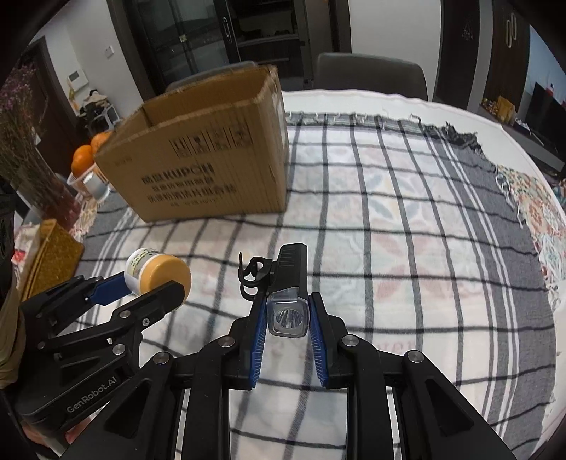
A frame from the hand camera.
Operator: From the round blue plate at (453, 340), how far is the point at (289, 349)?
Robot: Not in view.
